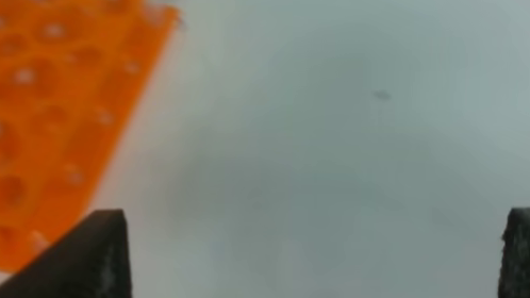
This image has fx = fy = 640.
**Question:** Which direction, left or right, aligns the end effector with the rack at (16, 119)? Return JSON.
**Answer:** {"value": "left"}

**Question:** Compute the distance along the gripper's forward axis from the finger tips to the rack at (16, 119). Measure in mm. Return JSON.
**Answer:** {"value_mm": 151}

